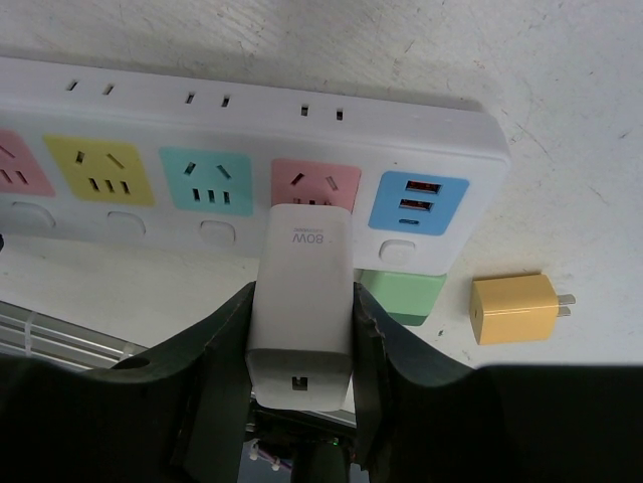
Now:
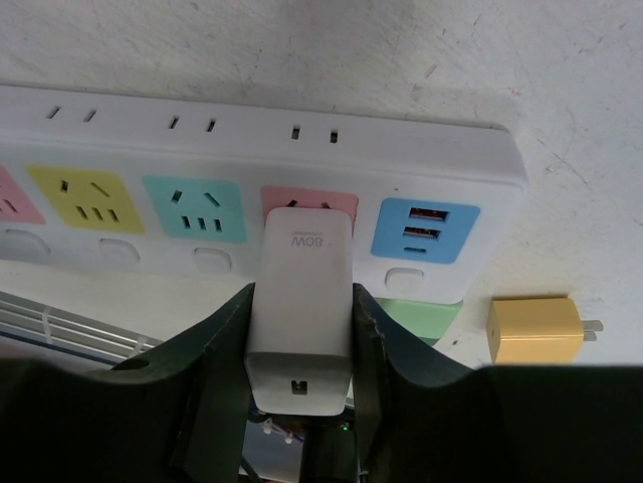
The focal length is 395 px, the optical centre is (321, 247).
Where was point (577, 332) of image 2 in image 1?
[552, 302]
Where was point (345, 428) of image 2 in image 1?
[334, 443]
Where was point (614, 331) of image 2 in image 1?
[585, 307]
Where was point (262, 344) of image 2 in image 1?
moved
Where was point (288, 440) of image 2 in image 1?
[275, 467]
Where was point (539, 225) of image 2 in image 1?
[509, 197]
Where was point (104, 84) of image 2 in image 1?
[119, 62]
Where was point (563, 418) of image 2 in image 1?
on the gripper
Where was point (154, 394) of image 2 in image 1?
on the gripper
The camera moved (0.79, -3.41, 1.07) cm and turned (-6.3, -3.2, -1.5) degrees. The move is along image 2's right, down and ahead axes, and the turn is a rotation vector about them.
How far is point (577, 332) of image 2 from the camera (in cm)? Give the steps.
Same point in image 1: (552, 302)
Lens distortion: small
Corrected for the turn = (552, 302) rotated by (6.3, 3.2, 1.5) degrees = (579, 266)
Parallax in y = 266 - 332 = -66 px
Pixels from centre = 266 - 247 = 19 px
Depth = (focal length * move down - pixels from centre * move ahead) / parallax = (395 * (-3.41) - 19 * 1.07) / (-66) = (-1346.95 - 20.33) / (-66) = -1367.28 / (-66) = 20.7 cm
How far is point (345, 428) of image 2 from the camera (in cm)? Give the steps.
Same point in image 1: (334, 443)
Lens distortion: small
Corrected for the turn = (334, 443) rotated by (6.3, 3.2, 1.5) degrees = (351, 392)
Parallax in y = 392 - 428 = -36 px
Pixels from centre = 392 - 247 = 145 px
Depth = (focal length * move down - pixels from centre * move ahead) / parallax = (395 * (-3.41) - 145 * 1.07) / (-36) = (-1346.95 - 155.15) / (-36) = -1502.1 / (-36) = 41.7 cm
